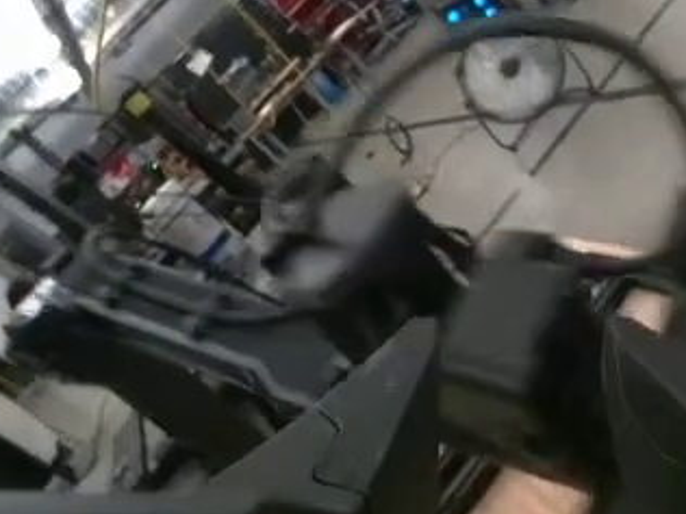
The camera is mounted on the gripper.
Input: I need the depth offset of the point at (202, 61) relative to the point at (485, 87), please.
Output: The point at (202, 61) sits 4 feet further back.
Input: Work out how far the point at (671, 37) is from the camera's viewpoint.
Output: Roughly 10 feet from the viewpoint.
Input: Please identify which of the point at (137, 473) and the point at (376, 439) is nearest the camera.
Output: Pretty sure it's the point at (376, 439).
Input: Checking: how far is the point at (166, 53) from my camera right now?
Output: About 15 feet from the camera.
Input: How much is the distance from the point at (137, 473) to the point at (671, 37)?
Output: roughly 9 feet
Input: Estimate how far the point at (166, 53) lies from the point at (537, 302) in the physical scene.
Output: Just about 15 feet.
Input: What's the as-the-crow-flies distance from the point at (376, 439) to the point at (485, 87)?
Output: 12 feet or so.
